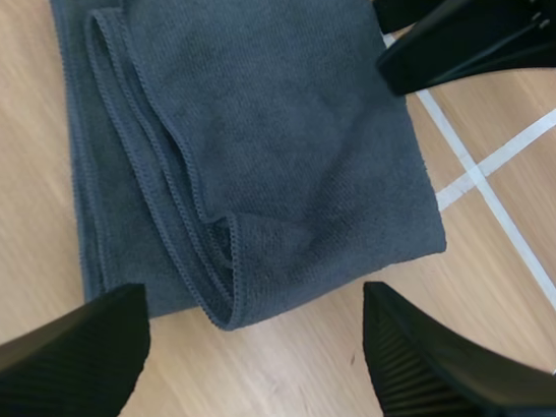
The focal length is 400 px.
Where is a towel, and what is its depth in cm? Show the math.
Pixel: (250, 176)
Edge pixels: (71, 160), (407, 115)
Size in pixels = sqrt((407 - 71)^2 + (160 - 115)^2) = 339 px
Actual size ≈ 19.0 cm
Depth = focal length * actual size / size in pixels = 400 * 19.0 / 339 = 22.4 cm
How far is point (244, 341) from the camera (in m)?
0.21
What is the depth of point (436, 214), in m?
0.24
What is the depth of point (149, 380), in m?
0.19
